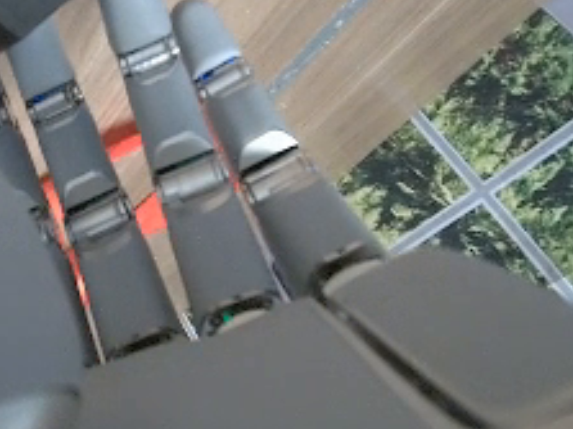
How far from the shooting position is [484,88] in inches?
23.11

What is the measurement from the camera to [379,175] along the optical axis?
0.62m

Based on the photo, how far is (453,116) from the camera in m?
0.60

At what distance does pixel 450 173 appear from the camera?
1.958 ft

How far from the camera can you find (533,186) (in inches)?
22.51

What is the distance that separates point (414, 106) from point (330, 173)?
0.284 feet

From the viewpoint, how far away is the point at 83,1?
0.660ft

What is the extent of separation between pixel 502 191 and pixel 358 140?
119 mm

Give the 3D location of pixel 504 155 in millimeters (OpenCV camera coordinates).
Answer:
(167, -47, 581)

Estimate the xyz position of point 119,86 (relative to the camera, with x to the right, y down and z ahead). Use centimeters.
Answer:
(-7.5, -5.5, 25.7)

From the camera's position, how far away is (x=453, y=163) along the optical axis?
596mm

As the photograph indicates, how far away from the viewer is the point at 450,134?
598 mm

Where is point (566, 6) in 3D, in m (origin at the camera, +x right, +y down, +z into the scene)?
(0.204, -0.153, 0.564)

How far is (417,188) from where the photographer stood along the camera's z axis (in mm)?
608
